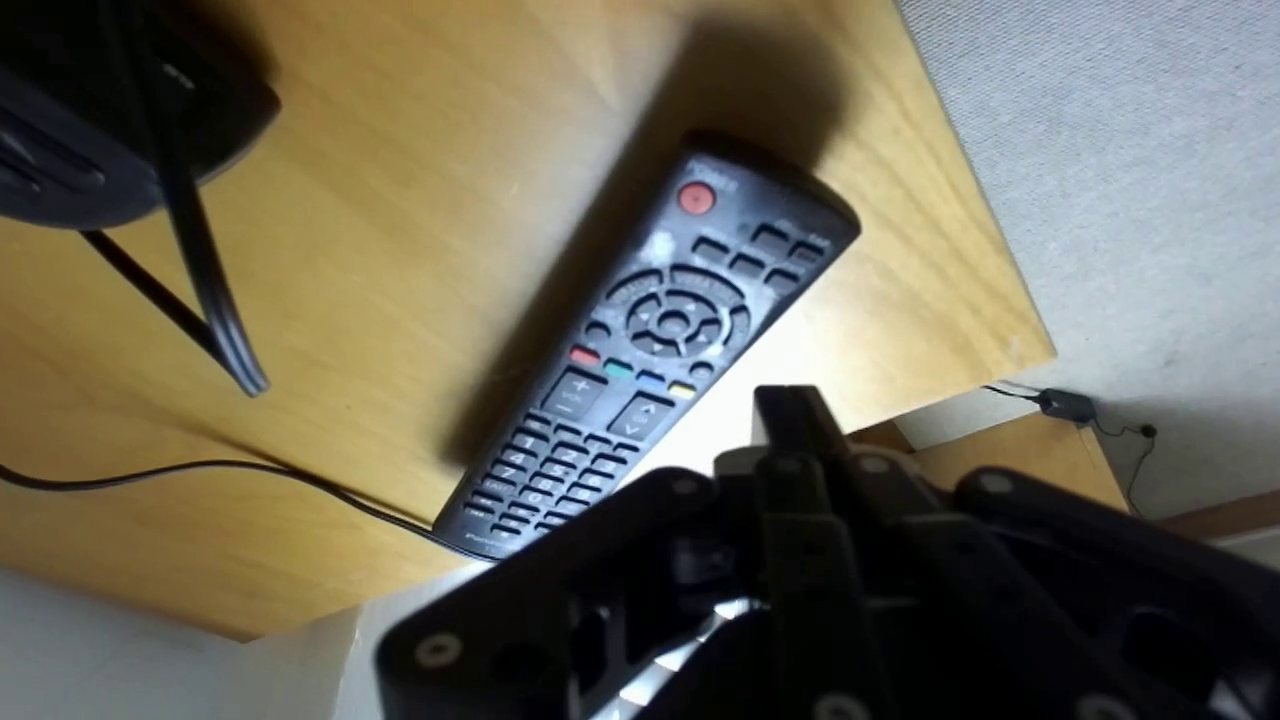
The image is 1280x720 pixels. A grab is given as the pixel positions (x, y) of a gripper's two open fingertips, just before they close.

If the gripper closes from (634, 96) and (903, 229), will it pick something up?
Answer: No

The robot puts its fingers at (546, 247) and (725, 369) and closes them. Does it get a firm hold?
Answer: Yes

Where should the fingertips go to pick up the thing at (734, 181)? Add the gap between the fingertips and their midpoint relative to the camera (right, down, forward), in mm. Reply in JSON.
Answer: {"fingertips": [[472, 349], [683, 429]], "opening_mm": 79, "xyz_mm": [-21, 10, 246]}

